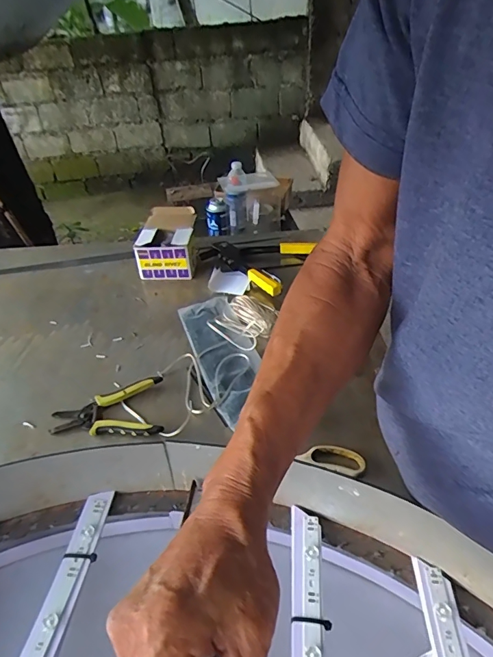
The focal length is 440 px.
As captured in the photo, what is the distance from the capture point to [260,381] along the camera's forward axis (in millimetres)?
316

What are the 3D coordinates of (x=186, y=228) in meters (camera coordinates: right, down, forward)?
(-0.130, -0.218, 0.951)

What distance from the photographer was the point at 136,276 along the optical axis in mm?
955

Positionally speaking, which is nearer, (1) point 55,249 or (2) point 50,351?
(2) point 50,351

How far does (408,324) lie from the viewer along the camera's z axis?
30.5cm

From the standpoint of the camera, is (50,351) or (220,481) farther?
(50,351)

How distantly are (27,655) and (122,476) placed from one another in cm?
15.3

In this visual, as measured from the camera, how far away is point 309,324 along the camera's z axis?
33.7 cm

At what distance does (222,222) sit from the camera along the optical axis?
50.44 inches

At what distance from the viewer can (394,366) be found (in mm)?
353

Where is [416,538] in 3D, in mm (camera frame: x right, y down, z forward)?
(147, 182, 378)

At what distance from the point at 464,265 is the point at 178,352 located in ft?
1.876

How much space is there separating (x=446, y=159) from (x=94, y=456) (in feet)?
1.249

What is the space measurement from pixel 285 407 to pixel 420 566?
0.218 metres

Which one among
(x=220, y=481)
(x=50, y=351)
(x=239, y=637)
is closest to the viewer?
(x=239, y=637)

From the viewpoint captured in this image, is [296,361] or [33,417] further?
[33,417]

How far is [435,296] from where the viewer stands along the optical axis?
263 millimetres

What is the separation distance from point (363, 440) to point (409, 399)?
0.902 ft

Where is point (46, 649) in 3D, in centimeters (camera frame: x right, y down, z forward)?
(-15.7, 25.2, 34.5)

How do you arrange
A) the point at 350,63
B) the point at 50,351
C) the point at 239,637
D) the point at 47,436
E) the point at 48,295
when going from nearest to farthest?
the point at 239,637 → the point at 350,63 → the point at 47,436 → the point at 50,351 → the point at 48,295

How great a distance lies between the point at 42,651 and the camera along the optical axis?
34.3cm

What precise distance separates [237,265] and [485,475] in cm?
73.0

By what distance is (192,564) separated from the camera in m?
0.216
